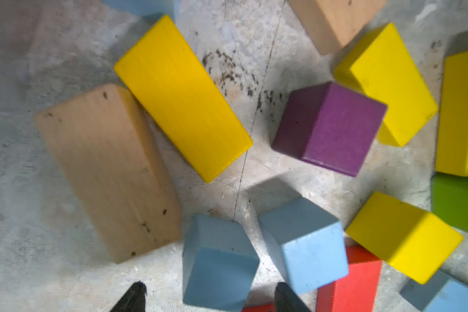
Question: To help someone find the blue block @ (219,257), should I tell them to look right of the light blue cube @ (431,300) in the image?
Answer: no

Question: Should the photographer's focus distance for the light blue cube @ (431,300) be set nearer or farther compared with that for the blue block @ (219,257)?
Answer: farther

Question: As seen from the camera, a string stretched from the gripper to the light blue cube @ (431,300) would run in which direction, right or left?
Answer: right

